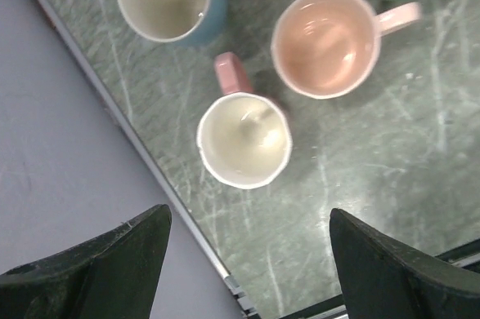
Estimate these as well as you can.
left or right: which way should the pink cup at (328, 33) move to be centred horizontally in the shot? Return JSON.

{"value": "left"}

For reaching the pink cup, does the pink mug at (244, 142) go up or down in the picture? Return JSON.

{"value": "up"}

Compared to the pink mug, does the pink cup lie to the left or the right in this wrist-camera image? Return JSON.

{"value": "right"}

